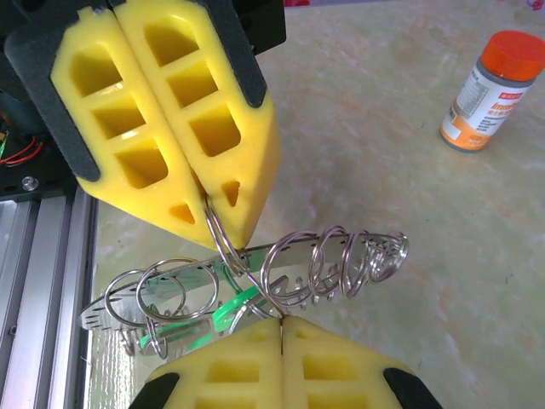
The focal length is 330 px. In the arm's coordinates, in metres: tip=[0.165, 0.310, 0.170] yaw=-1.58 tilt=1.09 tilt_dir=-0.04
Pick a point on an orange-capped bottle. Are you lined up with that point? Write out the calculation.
Orange-capped bottle: pixel (509, 64)
Going straight down, the gripper lands at: (268, 406)
Gap right in the image ≈ 0.206 m
Gap up in the image ≈ 0.237 m
Image right, in the arm's axes = (cos(yaw), sin(yaw)) = (cos(-1.58), sin(-1.58)) = (-0.009, -1.000)
Image up, in the arm's axes = (-sin(yaw), cos(yaw)) = (1.000, -0.009)
Move = gap right * image right + gap up * image up = 0.206 * (-0.009, -1.000) + 0.237 * (1.000, -0.009) = (0.235, -0.208) m
Goal = tip + move = (0.165, 0.310) + (0.235, -0.208) = (0.400, 0.102) m
Length of the move = sqrt(0.235^2 + (-0.208)^2) = 0.314 m
Lined up (within 0.02 m)? 0.314 >= 0.02, so no
